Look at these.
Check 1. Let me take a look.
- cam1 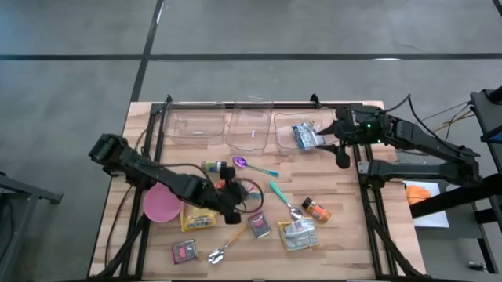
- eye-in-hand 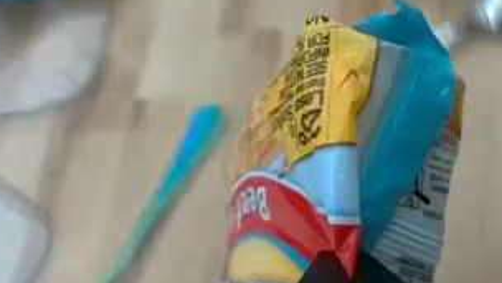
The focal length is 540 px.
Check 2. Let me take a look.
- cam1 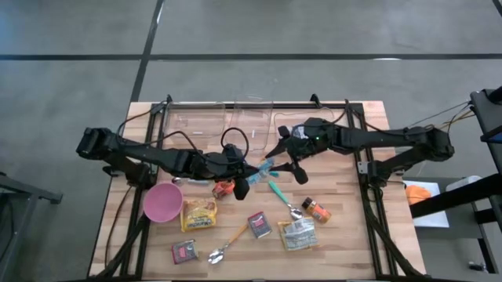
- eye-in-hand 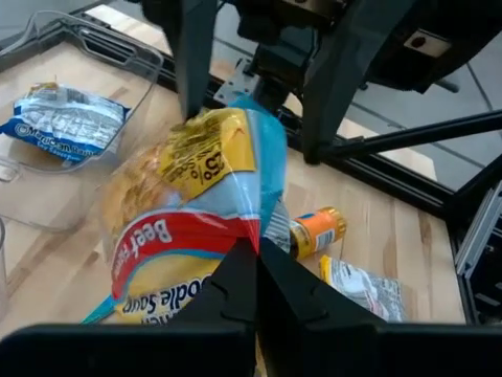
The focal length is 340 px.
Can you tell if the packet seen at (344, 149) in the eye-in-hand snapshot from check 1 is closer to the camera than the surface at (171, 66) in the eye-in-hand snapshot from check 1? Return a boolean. true
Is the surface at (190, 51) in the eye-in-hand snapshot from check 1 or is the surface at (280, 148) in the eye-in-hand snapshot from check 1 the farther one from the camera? the surface at (190, 51) in the eye-in-hand snapshot from check 1
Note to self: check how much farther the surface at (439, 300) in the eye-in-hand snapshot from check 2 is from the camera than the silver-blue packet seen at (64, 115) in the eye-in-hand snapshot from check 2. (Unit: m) roughly 0.072 m
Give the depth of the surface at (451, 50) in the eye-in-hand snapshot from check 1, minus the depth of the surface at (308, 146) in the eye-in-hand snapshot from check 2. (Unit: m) 0.152 m
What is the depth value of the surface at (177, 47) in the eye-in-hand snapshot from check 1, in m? roughly 0.343 m
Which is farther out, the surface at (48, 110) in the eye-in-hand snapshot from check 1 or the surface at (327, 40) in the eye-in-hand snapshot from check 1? the surface at (48, 110) in the eye-in-hand snapshot from check 1
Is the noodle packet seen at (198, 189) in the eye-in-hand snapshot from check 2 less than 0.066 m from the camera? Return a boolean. false
